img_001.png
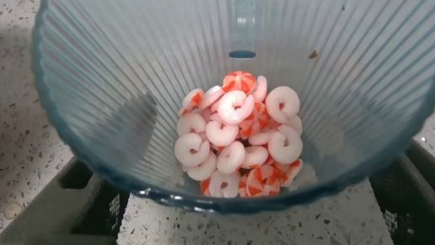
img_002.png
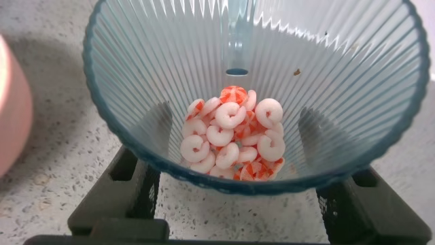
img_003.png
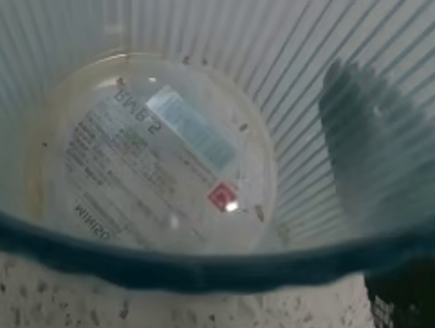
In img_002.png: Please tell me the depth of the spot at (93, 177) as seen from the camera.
6.8 inches
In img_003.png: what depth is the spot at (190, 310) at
7.5 inches
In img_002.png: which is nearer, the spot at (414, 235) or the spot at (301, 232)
the spot at (414, 235)
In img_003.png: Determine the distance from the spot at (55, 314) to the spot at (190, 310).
1.7 inches
